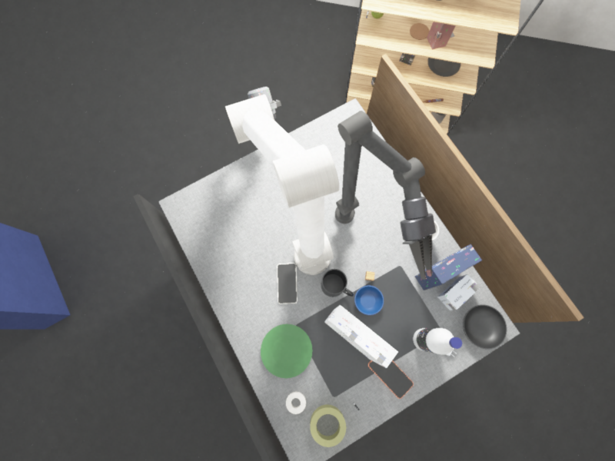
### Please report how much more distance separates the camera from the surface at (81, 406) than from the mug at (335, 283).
72 cm.

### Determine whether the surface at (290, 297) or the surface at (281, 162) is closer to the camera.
The surface at (281, 162).

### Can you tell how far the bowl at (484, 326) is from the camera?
132 cm.

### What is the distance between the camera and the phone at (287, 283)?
136 cm.

